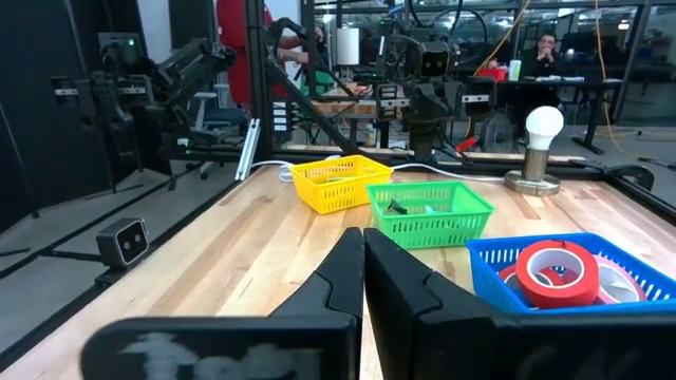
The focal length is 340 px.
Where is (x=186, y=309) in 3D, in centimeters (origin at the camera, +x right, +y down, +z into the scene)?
(-15.5, 12.4, 35.4)

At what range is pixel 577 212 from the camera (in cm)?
55.8

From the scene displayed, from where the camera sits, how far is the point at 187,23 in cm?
265.6

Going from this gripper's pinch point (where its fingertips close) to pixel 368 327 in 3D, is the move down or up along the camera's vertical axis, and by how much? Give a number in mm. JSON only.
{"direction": "down", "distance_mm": 114}

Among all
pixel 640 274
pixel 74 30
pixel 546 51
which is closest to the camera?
pixel 640 274

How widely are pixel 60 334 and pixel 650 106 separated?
5626 millimetres

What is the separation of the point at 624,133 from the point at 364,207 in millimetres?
5159

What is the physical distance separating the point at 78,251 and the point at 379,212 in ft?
7.631

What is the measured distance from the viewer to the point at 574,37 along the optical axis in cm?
373.2

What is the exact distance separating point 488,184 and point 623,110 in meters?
4.875

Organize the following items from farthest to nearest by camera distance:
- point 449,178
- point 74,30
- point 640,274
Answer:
1. point 74,30
2. point 449,178
3. point 640,274

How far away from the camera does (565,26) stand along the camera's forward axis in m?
3.715

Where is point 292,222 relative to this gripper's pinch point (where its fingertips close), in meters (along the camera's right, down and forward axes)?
(-0.080, 0.032, 0.427)

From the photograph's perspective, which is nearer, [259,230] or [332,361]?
[332,361]

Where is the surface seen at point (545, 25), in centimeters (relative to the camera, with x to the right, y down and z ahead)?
(229.1, -179.7, 374.7)

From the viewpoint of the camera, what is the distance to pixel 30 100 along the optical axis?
2.352m

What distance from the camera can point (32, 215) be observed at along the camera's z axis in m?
2.442

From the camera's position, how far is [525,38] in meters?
3.820

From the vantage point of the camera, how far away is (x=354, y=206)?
587mm

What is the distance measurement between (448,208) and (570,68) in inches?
169.79

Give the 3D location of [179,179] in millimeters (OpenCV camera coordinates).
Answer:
(-1502, -89, 3267)

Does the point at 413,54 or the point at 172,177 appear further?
the point at 172,177

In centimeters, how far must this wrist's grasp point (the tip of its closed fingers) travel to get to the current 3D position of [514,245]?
31.9

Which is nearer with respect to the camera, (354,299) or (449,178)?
(354,299)

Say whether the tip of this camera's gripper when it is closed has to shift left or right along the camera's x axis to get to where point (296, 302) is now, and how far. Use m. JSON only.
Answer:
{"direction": "left", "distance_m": 0.018}

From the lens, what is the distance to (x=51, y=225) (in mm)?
2417

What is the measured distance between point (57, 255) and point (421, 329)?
8.524 feet
